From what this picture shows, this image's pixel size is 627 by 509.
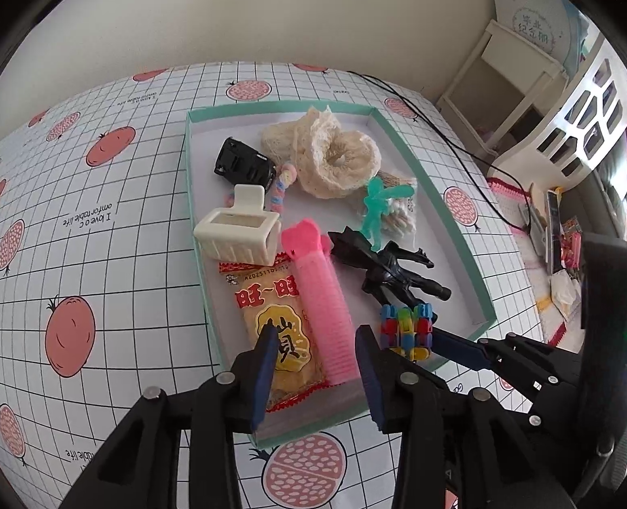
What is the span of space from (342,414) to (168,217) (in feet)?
0.664

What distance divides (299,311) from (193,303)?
7.5 cm

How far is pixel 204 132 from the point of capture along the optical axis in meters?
0.226

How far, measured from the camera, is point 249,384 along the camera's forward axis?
0.242 ft

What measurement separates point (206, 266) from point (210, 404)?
12.4cm

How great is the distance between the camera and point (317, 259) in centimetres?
16.5

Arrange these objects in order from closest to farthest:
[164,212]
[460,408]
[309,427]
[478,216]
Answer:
[460,408]
[309,427]
[164,212]
[478,216]

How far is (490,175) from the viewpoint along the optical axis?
0.369 meters

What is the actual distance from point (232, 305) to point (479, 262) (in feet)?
0.923

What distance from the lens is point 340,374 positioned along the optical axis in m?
0.140

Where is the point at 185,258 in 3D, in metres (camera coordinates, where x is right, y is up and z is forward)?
(-0.097, -0.002, 0.171)

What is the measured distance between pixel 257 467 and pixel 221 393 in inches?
4.55

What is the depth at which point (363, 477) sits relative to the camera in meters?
0.128

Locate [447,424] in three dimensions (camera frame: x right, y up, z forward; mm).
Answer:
(45, -55, 59)

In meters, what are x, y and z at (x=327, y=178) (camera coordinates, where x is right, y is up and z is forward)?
(0.011, 0.060, 0.190)

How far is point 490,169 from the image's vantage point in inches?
14.68

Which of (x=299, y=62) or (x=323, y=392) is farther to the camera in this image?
(x=299, y=62)

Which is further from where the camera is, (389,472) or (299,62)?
(299,62)

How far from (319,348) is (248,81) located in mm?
369

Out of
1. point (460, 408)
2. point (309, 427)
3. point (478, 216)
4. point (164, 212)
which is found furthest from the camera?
point (478, 216)

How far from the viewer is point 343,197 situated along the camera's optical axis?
0.668ft

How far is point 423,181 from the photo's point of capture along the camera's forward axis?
0.829ft

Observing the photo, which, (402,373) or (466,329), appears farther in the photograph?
(466,329)
